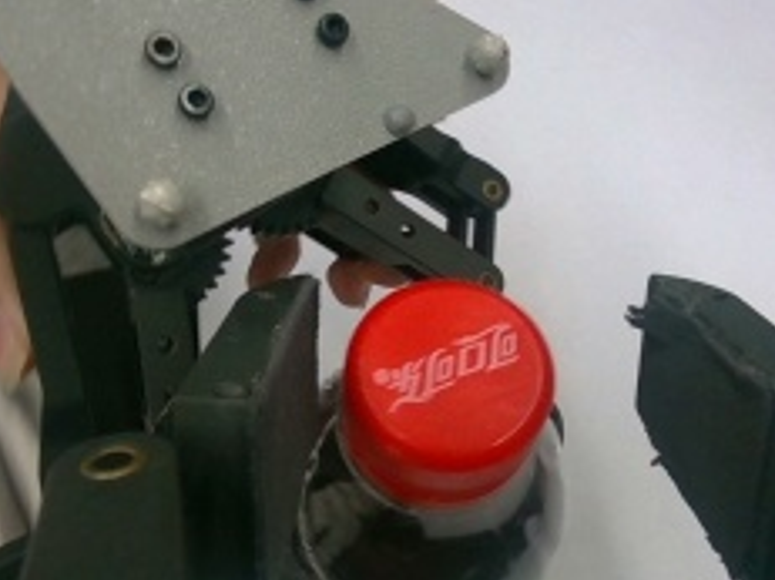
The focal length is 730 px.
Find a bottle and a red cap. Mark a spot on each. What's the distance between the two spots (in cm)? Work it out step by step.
Bottle: pixel (434, 497), depth ≈ 11.2 cm
Red cap: pixel (447, 380), depth ≈ 10.7 cm
Difference across the image ≈ 1.9 cm
Depth difference = 11.2 − 10.7 = 0.5 cm
Total distance = √(difference across the image² + depth difference²) = √(1.9² + 0.5²) = 2.0 cm
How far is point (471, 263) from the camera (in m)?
0.172
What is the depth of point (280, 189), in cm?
9.7
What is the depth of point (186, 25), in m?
0.092
